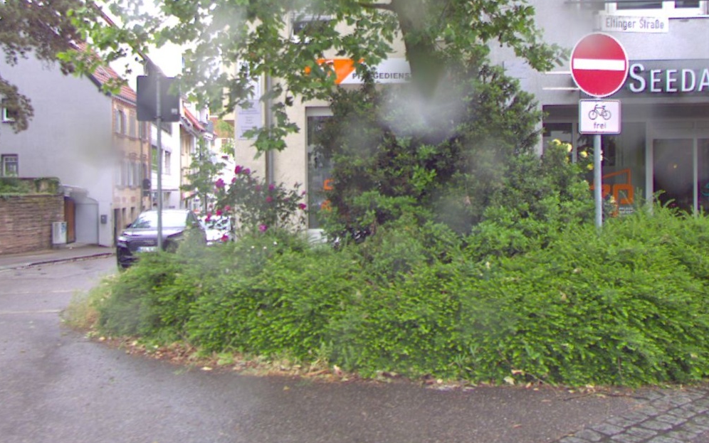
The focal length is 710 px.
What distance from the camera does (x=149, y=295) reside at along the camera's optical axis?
7.61m

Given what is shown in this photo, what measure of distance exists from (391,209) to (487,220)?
3.68 feet

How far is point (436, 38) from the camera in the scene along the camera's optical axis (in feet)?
27.2

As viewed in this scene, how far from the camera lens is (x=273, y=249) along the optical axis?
7.77 m

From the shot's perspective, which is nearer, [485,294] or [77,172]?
[485,294]

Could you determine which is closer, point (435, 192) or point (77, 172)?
point (435, 192)

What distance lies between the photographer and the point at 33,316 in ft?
30.3

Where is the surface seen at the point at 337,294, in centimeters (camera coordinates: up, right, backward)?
(-64, -17, -656)

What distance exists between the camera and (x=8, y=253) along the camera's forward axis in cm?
2523

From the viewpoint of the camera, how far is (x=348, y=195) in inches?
305

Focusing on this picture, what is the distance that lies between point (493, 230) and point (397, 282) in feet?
3.24

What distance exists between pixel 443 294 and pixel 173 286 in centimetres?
290

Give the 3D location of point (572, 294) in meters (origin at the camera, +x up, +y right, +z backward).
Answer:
(-0.57, 1.78, -6.07)

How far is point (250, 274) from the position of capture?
709 cm

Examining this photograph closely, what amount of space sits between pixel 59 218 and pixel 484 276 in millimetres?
27454

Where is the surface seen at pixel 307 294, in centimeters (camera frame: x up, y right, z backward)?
(-65, -45, -659)

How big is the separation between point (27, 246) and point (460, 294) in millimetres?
24995

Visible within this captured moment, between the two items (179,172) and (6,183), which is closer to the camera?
(6,183)

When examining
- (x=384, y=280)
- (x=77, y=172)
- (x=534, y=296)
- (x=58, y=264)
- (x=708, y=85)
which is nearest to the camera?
(x=534, y=296)

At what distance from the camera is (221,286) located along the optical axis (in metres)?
7.03

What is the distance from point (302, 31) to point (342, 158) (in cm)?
139

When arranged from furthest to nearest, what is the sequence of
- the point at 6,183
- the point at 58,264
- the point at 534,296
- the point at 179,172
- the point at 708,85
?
the point at 179,172
the point at 6,183
the point at 58,264
the point at 708,85
the point at 534,296

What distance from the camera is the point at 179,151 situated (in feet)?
170
